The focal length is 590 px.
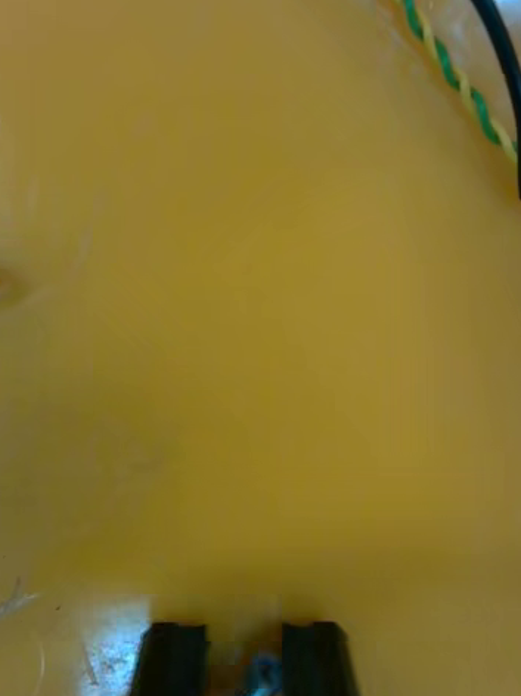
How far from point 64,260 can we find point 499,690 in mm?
104

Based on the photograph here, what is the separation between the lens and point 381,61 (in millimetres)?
78

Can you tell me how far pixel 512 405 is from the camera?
9.0 centimetres

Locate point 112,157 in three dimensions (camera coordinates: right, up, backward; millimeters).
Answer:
(-20, 26, -80)

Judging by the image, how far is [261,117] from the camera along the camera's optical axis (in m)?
0.079

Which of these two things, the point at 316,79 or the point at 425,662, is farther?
the point at 425,662

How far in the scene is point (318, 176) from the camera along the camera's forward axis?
0.266 feet

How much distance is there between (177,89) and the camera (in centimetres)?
7.8

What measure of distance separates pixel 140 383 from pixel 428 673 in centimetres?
7.2

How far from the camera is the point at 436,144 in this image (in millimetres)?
80

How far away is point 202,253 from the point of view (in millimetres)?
83

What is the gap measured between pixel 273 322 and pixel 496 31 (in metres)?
0.045

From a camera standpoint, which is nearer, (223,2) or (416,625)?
(223,2)

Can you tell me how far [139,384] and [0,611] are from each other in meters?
0.048

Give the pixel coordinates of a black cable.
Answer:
[496, 27]

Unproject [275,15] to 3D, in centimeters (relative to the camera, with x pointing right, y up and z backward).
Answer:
(0.2, 4.3, -7.6)

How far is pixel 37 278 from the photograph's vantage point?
0.083 metres

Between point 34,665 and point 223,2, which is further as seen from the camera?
point 34,665
